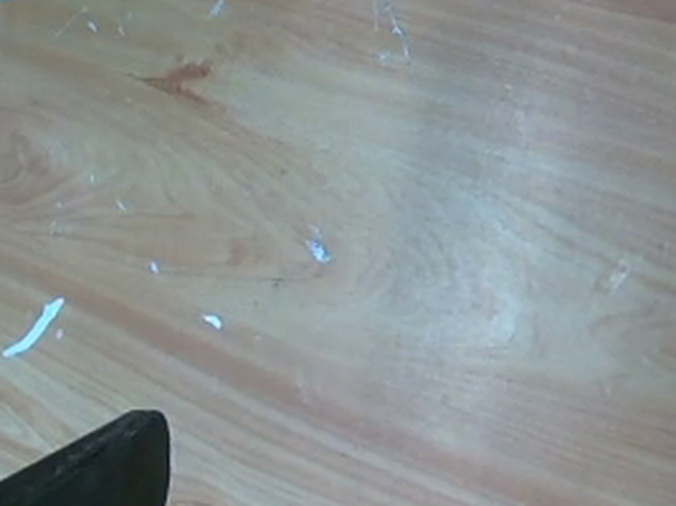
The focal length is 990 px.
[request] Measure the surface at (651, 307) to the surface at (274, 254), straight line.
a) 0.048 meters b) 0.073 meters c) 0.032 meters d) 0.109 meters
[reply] d
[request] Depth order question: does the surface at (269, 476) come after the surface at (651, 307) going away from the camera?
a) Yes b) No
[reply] a
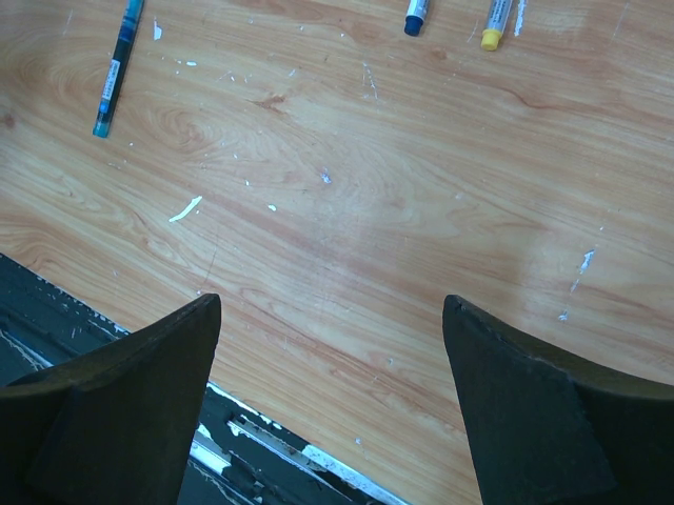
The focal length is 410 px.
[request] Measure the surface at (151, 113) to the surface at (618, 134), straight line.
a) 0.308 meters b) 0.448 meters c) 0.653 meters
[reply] a
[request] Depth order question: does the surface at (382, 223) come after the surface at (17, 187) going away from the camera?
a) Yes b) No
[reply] b
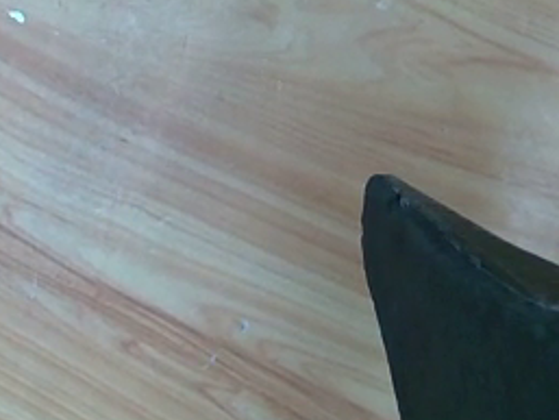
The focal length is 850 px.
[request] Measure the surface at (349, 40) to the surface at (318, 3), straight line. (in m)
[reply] 0.015 meters
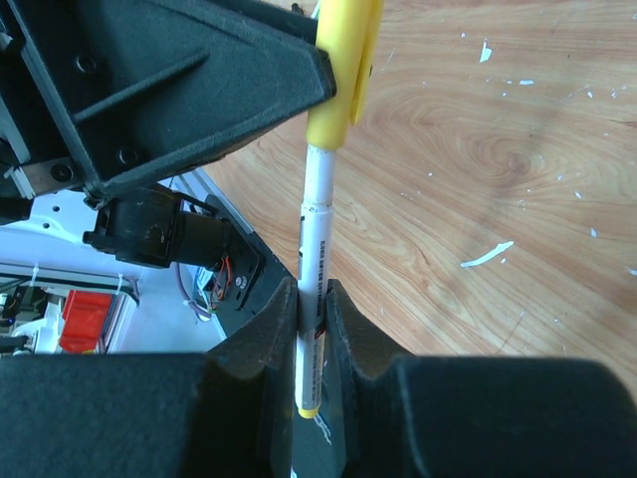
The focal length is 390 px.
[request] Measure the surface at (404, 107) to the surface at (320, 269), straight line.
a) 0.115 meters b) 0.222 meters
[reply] b
